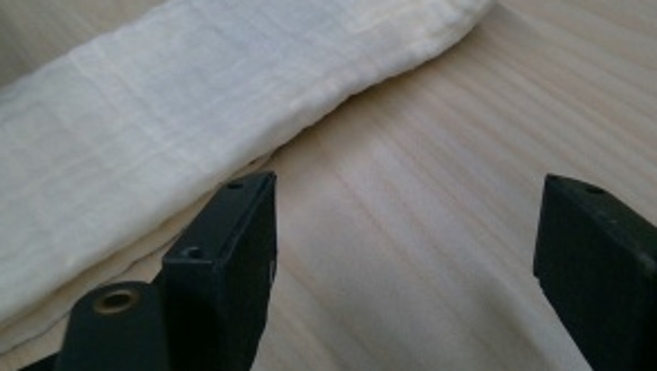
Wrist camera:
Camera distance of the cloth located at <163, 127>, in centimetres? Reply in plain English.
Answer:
In camera coordinates, the cloth located at <163, 127> has a depth of 15.3 centimetres.
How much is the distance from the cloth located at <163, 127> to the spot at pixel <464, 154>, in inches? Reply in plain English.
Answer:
A straight line from the cloth located at <163, 127> to the spot at pixel <464, 154> would be 3.6 inches long.
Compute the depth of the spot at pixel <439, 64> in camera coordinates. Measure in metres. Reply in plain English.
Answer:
The camera is separated from the spot at pixel <439, 64> by 0.156 metres.
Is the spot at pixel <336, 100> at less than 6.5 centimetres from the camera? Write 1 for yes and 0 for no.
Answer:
0
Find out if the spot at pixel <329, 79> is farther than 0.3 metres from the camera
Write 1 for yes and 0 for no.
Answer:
0
